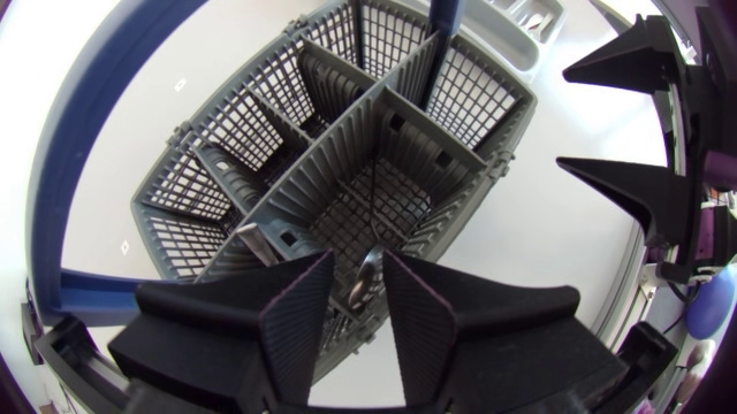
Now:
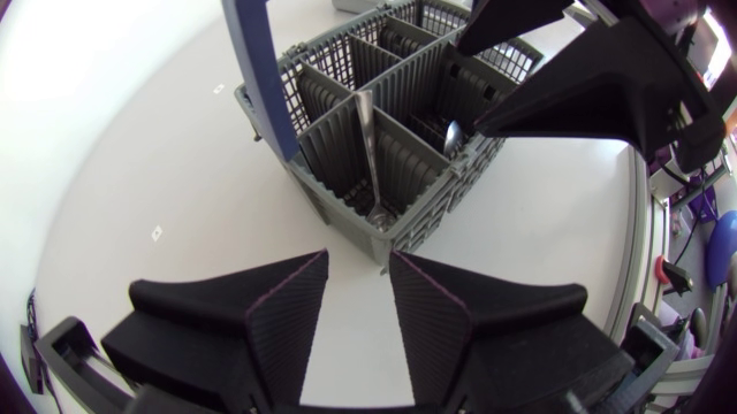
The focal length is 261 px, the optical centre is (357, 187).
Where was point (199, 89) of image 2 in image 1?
[163, 81]
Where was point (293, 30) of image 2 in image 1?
[268, 8]
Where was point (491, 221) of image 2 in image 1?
hidden
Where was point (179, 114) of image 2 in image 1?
[143, 111]
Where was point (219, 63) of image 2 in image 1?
[186, 48]
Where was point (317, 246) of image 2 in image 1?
hidden
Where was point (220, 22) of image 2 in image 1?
out of view
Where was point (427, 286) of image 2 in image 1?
on the gripper
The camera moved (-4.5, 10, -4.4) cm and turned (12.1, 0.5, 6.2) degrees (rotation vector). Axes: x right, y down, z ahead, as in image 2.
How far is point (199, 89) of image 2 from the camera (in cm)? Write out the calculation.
In image 1: (163, 81)
Lens distortion: too large to triangulate
Estimated depth ≈ 35.6 cm
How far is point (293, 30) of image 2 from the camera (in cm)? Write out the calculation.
In image 1: (268, 8)
Lens distortion: too large to triangulate
Estimated depth ≈ 40.0 cm
